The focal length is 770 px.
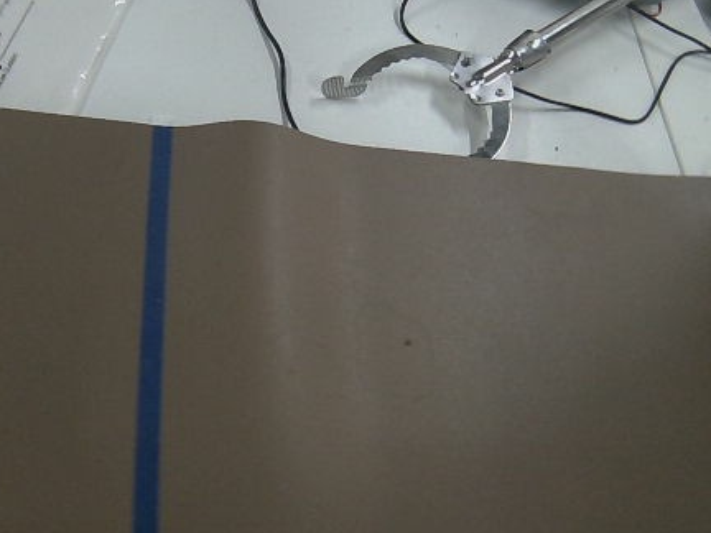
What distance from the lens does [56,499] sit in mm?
295

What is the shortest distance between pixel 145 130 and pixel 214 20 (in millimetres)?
224

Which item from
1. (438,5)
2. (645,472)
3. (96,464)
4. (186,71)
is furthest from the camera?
(438,5)

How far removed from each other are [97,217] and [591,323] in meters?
0.252

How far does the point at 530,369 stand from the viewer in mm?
378

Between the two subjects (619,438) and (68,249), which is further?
(619,438)

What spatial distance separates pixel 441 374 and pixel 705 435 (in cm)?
13.6

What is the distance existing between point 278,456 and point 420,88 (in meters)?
0.353

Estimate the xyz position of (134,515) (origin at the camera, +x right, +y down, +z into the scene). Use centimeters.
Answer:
(-8.7, 9.9, 29.9)

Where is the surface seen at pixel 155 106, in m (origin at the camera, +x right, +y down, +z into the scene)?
(-0.139, -0.111, 0.524)

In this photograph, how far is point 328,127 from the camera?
21.73 inches

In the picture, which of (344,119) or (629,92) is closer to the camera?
(344,119)

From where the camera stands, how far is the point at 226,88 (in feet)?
1.797

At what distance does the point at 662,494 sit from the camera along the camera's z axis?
0.364 m

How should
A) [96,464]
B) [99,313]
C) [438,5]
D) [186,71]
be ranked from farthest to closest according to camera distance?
1. [438,5]
2. [186,71]
3. [99,313]
4. [96,464]

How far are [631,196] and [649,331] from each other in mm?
86

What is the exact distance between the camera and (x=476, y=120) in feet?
1.932

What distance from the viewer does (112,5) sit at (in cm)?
55.5

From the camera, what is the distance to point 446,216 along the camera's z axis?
1.341 feet

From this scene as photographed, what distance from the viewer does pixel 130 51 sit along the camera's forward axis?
54.0cm

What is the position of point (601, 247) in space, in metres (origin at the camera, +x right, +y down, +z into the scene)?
(0.134, -0.010, 0.426)

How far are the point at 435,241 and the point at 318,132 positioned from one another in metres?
0.183
